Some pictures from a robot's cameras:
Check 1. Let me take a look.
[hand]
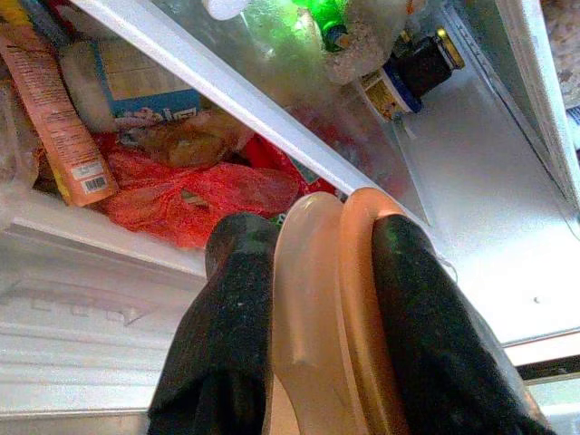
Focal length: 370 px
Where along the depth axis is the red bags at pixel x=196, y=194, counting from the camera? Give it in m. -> 0.367 meters
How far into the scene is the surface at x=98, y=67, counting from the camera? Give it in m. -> 0.313 meters
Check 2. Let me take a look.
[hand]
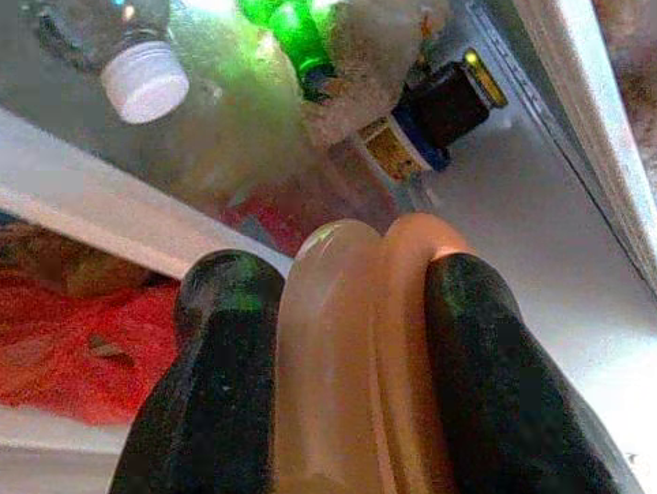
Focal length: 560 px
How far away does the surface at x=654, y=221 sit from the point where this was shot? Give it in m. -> 0.252 meters
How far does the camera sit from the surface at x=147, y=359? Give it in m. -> 0.346 meters
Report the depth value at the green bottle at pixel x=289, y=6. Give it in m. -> 0.424 meters
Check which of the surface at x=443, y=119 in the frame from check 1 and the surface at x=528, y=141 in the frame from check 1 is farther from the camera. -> the surface at x=443, y=119 in the frame from check 1
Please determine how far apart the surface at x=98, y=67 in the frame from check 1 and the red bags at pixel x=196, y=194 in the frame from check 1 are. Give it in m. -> 0.138 meters
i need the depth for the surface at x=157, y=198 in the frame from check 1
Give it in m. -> 0.362 meters
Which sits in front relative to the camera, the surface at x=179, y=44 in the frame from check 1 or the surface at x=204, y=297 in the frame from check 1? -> the surface at x=204, y=297 in the frame from check 1
